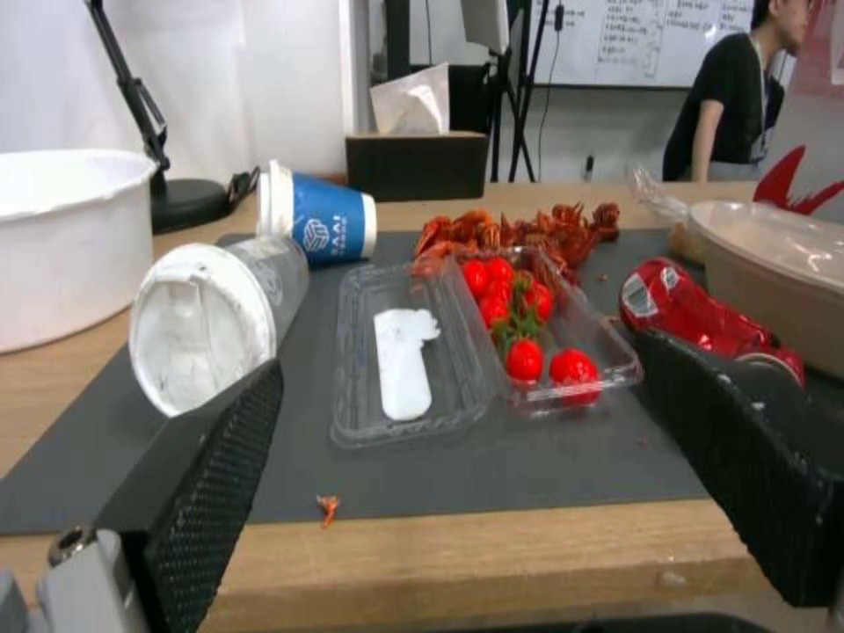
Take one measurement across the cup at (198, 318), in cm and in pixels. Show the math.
Physical size ≈ 15.3 cm
Opposite edges: (131, 363), (301, 252)
Apparent size = √((301 − 131)² + (363 − 252)²) = 203 px
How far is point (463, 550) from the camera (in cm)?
21.7
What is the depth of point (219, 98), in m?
0.73
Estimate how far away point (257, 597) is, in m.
0.20
